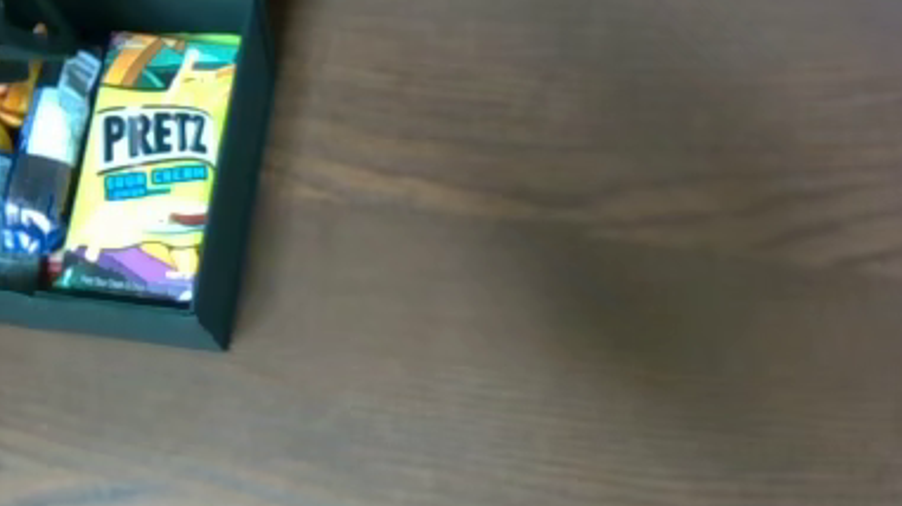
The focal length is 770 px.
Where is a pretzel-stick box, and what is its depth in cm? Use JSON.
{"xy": [131, 254], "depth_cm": 38.5}
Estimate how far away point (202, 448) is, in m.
0.422
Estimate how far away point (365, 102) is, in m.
0.470
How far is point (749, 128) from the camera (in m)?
0.460
